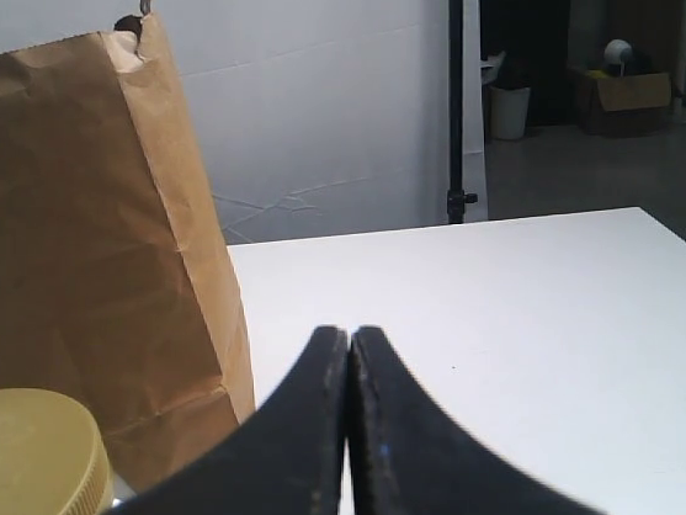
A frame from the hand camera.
(1) Is the surface at <68, 290> less than 470 millimeters from the camera?
Solution: Yes.
(2) What's the depth of the surface at <35, 57> in this frame?
Solution: Close to 257 millimeters.
(3) Range to the surface at <644, 258>?
Solution: Around 587 millimeters.
(4) How far back from the lens is the surface at <69, 100>?
Solution: 265 millimeters from the camera.
(5) Depth-wise, the surface at <531, 112> or the surface at <91, 233>: which comes first?
Solution: Looks like the surface at <91, 233>.
(6) How far is the surface at <69, 100> to the surface at <35, 57>?
Solution: About 22 millimeters, straight-line.
(7) Camera distance of the surface at <453, 319>?
Solution: It's roughly 517 millimeters from the lens.
